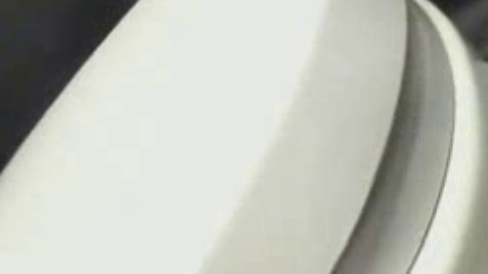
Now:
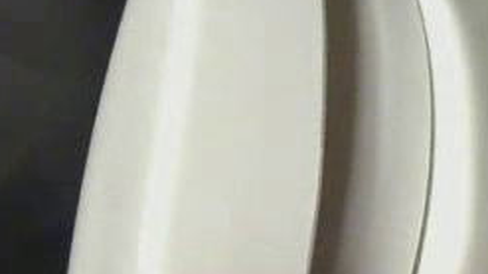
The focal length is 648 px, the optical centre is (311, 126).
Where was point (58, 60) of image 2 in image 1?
[33, 6]
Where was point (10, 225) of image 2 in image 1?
out of view
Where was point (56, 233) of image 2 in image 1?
out of view
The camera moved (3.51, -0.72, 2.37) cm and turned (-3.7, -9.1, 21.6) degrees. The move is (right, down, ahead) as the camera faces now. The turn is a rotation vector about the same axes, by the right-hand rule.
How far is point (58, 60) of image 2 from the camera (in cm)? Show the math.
Same point in image 1: (33, 6)
Lens distortion: too large to triangulate
Estimated depth ≈ 68.9 cm
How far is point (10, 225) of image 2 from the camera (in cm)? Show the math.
Same point in image 1: out of view, so can't triangulate
Estimated depth ≈ 77.8 cm
